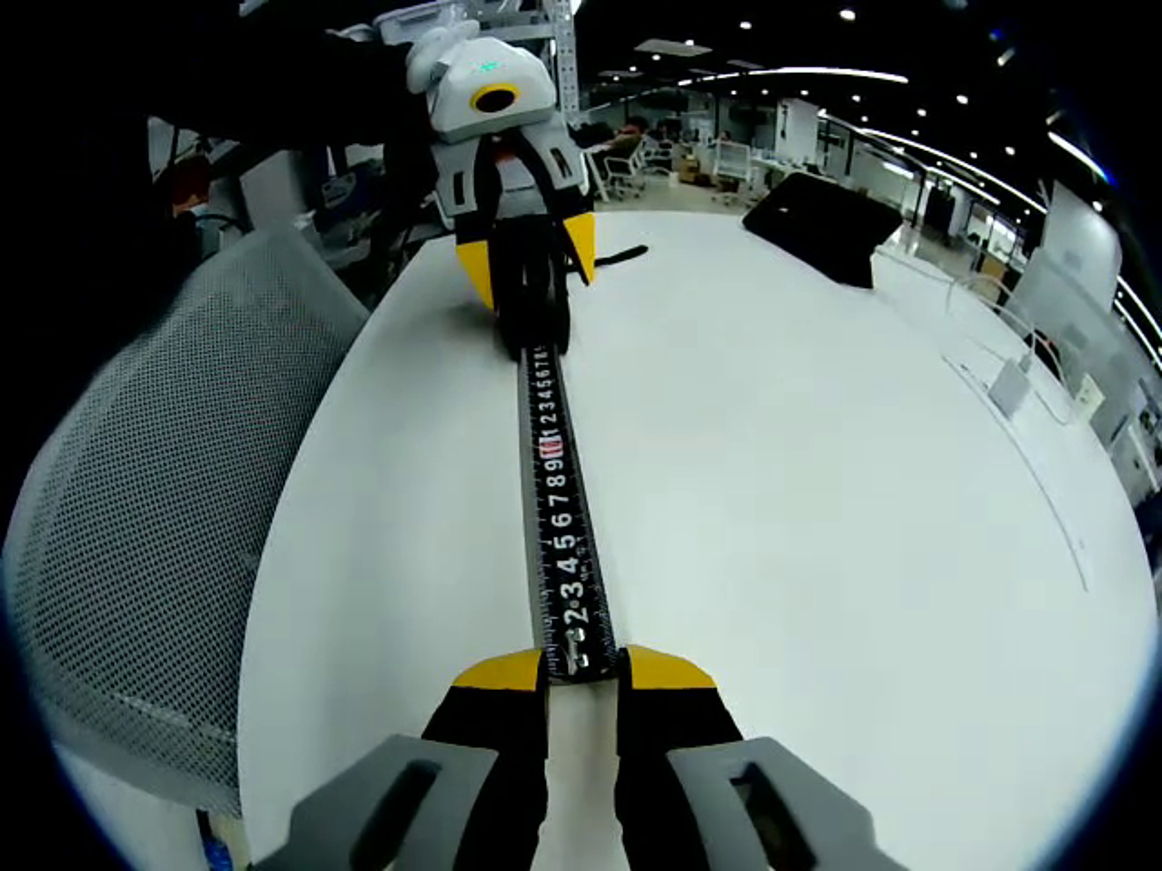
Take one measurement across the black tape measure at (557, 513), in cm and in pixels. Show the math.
Physical size ≈ 2.4 cm
Endpoints: (528, 520), (586, 508)
Size in pixels = √((586 - 528)² + (520 - 508)²) = 59 px
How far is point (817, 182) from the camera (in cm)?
36.3
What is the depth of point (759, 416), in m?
0.20
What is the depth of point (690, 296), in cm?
28.7
